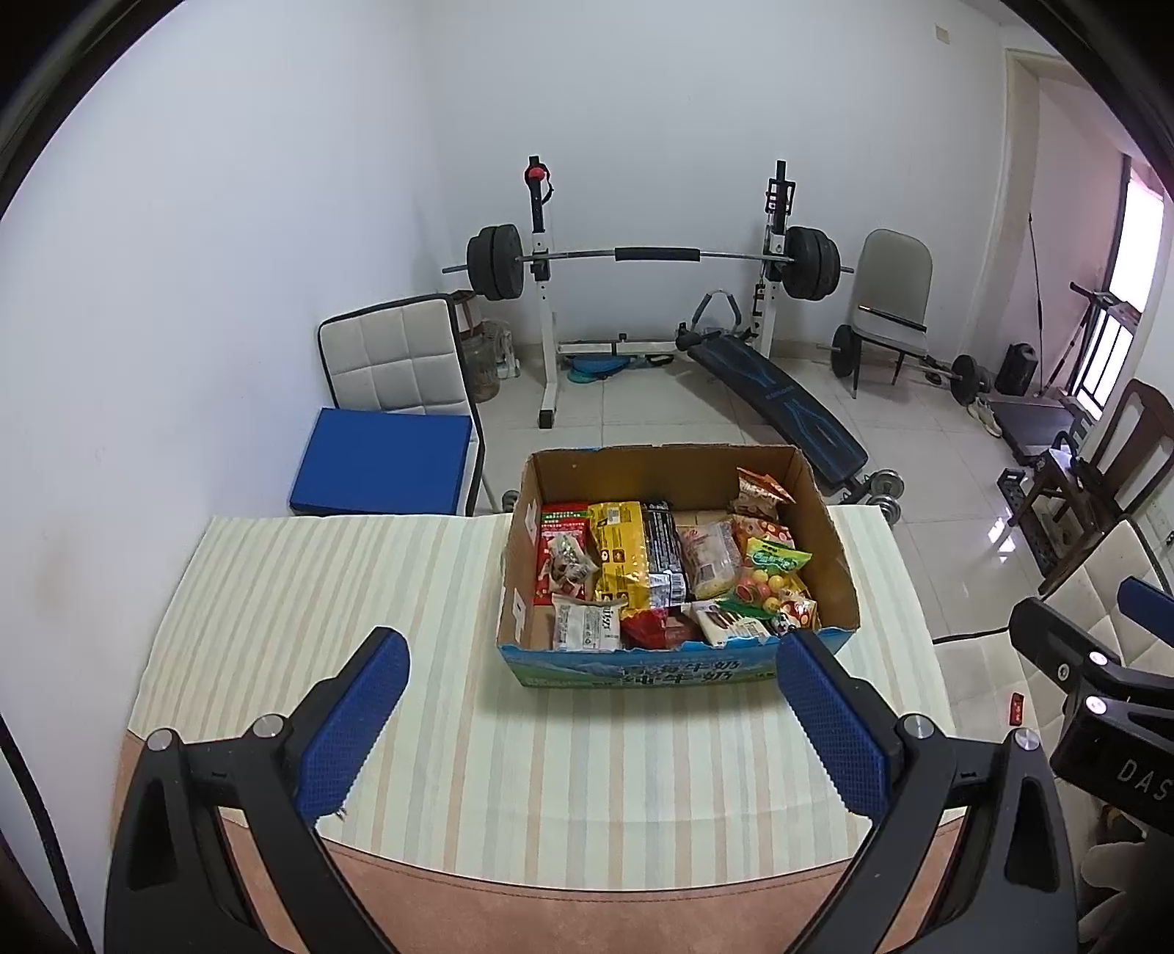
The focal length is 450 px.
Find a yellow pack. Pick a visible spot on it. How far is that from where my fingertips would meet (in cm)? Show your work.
Where the fingertips would meet: at (587, 613), depth: about 13.1 cm
Yellow pack: at (617, 525), depth: about 52.7 cm
Forward = object depth - fingertip depth = 52.7 - 13.1 = 39.6 cm
Right of the fingertips: about 3.4 cm
Down from the fingertips: about -0.1 cm
Total distance = sqrt(forward^2 + right^2 + down^2) = sqrt(39.6^2 + 3.4^2 + (-0.1)^2) = 39.7 cm
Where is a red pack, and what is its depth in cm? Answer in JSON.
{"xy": [569, 571], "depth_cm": 48.5}
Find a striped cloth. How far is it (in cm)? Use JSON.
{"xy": [495, 780], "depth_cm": 37.3}
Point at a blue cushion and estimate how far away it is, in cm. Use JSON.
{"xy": [368, 461], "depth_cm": 97.6}
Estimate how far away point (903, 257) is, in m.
1.502
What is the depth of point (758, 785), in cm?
35.0
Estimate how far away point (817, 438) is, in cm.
154.7
